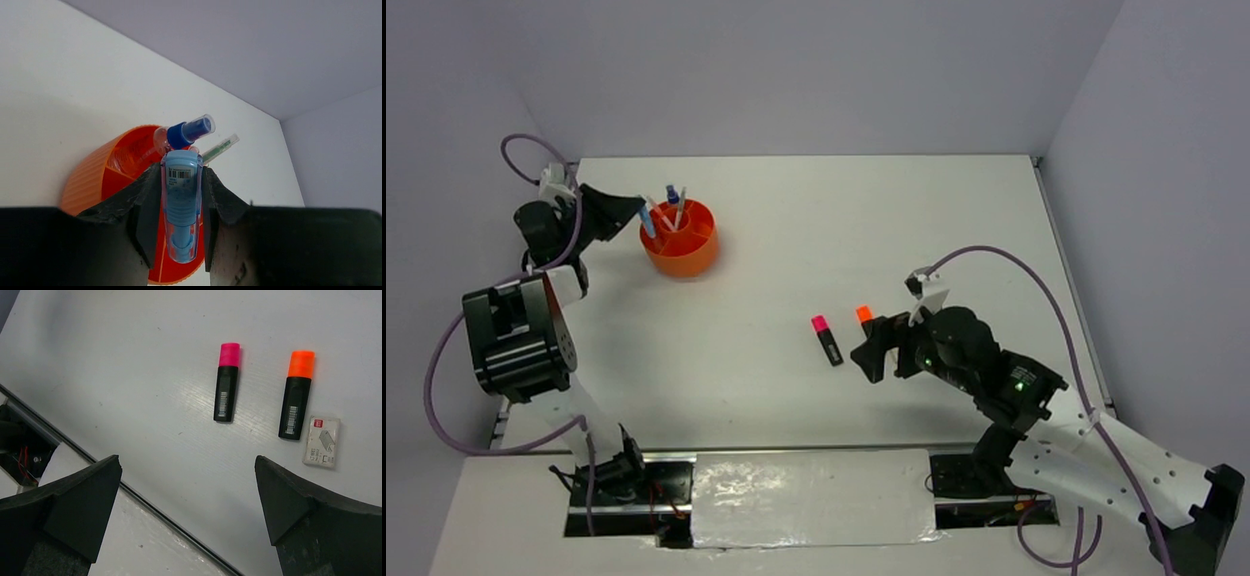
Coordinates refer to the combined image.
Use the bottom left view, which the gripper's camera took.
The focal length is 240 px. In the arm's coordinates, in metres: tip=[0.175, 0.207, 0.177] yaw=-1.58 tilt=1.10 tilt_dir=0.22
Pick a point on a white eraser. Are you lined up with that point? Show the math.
White eraser: pixel (322, 441)
Spot straight below the gripper: (244, 467)
Error right in the image ~ 0.088 m
Error up in the image ~ 0.027 m
Image right, in the arm's axes = (cos(yaw), sin(yaw)) = (cos(-1.58), sin(-1.58)) = (-0.009, -1.000)
Image up, in the arm's axes = (-sin(yaw), cos(yaw)) = (1.000, -0.009)
Move = error right * image right + error up * image up = 0.088 * (-0.009, -1.000) + 0.027 * (1.000, -0.009) = (0.026, -0.088) m
New position = tip + move = (0.175, 0.207) + (0.026, -0.088) = (0.201, 0.119) m
Distance to move = sqrt(0.026**2 + (-0.088)**2) = 0.092 m
Lined up (within 0.02 m)? 0.092 >= 0.02, so no
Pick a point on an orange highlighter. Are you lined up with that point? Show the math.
Orange highlighter: pixel (297, 394)
Spot straight below the gripper: (244, 467)
Error right in the image ~ 0.066 m
Error up in the image ~ 0.083 m
Image right, in the arm's axes = (cos(yaw), sin(yaw)) = (cos(-1.58), sin(-1.58)) = (-0.009, -1.000)
Image up, in the arm's axes = (-sin(yaw), cos(yaw)) = (1.000, -0.009)
Move = error right * image right + error up * image up = 0.066 * (-0.009, -1.000) + 0.083 * (1.000, -0.009) = (0.082, -0.067) m
New position = tip + move = (0.175, 0.207) + (0.082, -0.067) = (0.257, 0.140) m
Distance to move = sqrt(0.082**2 + (-0.067)**2) = 0.106 m
Lined up (within 0.02 m)? 0.106 >= 0.02, so no
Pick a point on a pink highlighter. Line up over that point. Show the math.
Pink highlighter: pixel (226, 382)
Spot straight below the gripper: (244, 467)
Error right in the image ~ -0.016 m
Error up in the image ~ 0.109 m
Image right, in the arm's axes = (cos(yaw), sin(yaw)) = (cos(-1.58), sin(-1.58)) = (-0.009, -1.000)
Image up, in the arm's axes = (-sin(yaw), cos(yaw)) = (1.000, -0.009)
Move = error right * image right + error up * image up = -0.016 * (-0.009, -1.000) + 0.109 * (1.000, -0.009) = (0.109, 0.015) m
New position = tip + move = (0.175, 0.207) + (0.109, 0.015) = (0.284, 0.222) m
Distance to move = sqrt(0.109**2 + 0.015**2) = 0.110 m
Lined up before the move (within 0.02 m)? 0.110 >= 0.02, so no
